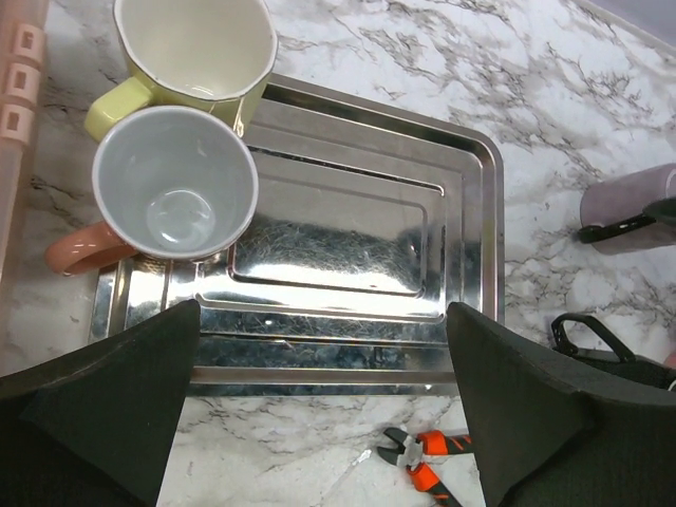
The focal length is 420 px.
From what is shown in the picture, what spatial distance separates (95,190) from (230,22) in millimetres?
118

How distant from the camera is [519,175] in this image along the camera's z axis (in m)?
0.450

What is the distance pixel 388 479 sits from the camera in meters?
0.347

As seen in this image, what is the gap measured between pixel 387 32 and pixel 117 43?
9.60 inches

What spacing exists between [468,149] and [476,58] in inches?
4.38

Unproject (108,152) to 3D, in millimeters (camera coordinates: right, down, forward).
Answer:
(-116, -53, 204)

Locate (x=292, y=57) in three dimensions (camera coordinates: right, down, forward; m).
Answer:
(-0.044, -0.177, 0.364)

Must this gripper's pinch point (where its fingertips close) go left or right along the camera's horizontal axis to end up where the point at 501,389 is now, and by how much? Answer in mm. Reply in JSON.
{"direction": "right", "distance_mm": 45}

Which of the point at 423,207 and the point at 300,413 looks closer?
the point at 300,413

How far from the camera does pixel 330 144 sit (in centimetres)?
36.6

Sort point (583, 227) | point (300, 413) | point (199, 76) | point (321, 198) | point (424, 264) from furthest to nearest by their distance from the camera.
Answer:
point (583, 227) > point (424, 264) > point (321, 198) > point (300, 413) > point (199, 76)

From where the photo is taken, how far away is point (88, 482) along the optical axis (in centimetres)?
8.4

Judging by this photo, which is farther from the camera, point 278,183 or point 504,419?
point 278,183

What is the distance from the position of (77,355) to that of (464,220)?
37.1cm

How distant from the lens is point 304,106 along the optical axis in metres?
0.360

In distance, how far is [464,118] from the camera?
431 mm

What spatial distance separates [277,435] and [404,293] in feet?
0.525

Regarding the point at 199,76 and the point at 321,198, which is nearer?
the point at 199,76

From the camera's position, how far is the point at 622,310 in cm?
48.7

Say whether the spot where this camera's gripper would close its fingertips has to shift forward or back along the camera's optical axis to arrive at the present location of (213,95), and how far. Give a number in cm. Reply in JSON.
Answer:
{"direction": "forward", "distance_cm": 6.7}

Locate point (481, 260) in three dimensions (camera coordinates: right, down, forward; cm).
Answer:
(13.9, 0.2, 41.2)

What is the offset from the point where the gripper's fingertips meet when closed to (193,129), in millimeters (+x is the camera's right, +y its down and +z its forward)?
(-75, -91, 80)

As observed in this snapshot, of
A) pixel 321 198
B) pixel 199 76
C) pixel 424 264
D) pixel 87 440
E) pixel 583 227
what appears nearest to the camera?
pixel 87 440

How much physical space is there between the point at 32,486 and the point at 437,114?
0.422 metres

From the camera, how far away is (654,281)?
1.693 feet

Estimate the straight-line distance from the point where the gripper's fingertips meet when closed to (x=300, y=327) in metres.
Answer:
0.191

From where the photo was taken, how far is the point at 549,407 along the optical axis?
7.7 cm
